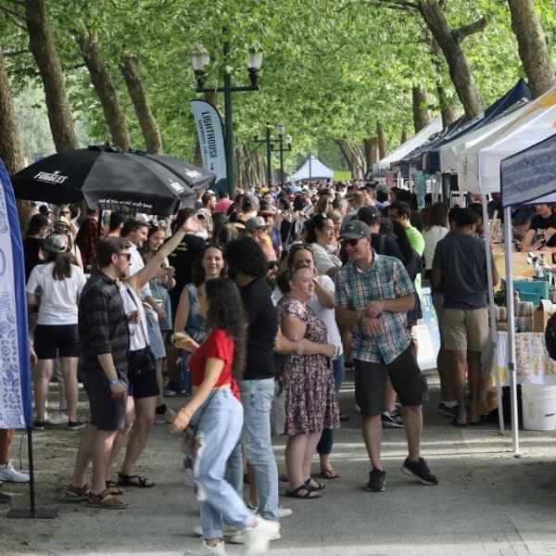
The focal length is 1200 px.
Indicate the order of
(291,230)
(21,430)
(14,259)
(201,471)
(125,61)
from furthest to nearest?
(125,61) → (291,230) → (21,430) → (14,259) → (201,471)

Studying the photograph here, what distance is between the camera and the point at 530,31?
17375 mm

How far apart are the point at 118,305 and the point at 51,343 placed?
2966 millimetres

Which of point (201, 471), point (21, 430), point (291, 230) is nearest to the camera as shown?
point (201, 471)

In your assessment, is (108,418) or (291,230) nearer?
(108,418)

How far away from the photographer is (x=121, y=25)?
82.3 feet

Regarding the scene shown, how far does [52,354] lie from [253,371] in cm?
413

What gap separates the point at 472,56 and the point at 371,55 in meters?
2.68

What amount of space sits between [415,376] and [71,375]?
370 cm

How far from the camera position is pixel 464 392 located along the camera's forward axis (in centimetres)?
1089

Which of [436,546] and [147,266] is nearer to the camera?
[436,546]

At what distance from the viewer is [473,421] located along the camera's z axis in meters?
10.6

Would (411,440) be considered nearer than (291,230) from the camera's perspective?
Yes

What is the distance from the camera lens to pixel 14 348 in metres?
7.71

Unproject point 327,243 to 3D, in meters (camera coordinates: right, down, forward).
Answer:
(0.46, -0.32, 11.08)

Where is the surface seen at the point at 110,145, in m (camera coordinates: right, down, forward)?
(-1.56, -1.23, 11.19)

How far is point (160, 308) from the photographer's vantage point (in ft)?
36.4

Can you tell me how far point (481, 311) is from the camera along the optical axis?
10609mm

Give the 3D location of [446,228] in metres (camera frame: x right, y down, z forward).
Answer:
(1.82, -0.54, 12.95)

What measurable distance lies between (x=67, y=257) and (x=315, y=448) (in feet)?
10.1

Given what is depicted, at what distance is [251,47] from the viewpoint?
899 inches

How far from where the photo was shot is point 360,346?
8.39 m

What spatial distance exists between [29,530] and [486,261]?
192 inches
